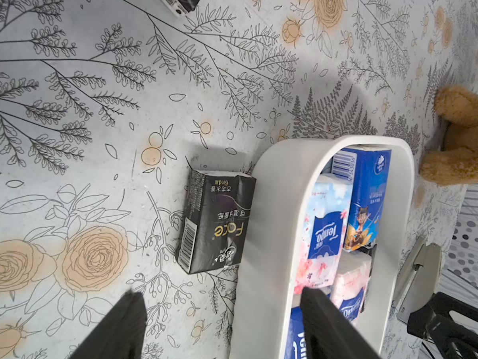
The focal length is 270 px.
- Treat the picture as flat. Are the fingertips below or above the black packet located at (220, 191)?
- Below.
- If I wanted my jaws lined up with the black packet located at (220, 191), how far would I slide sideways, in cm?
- 0.2 cm to the right.
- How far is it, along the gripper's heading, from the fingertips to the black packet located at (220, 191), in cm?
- Roughly 8.2 cm.
